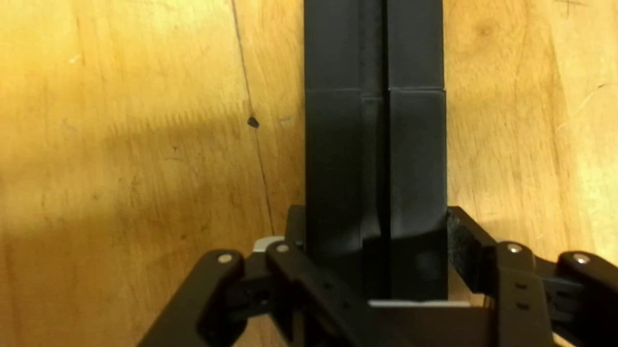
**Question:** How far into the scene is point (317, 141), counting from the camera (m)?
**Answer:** 0.153

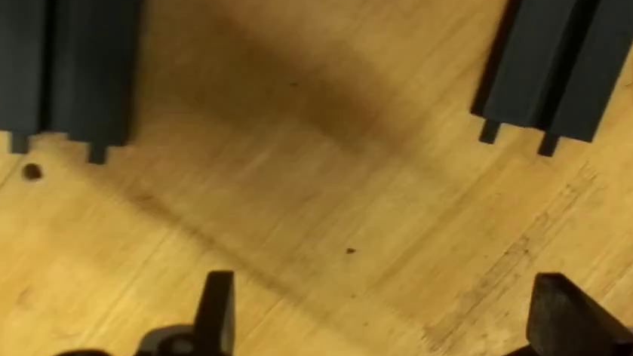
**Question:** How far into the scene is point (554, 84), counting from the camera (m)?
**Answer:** 0.291

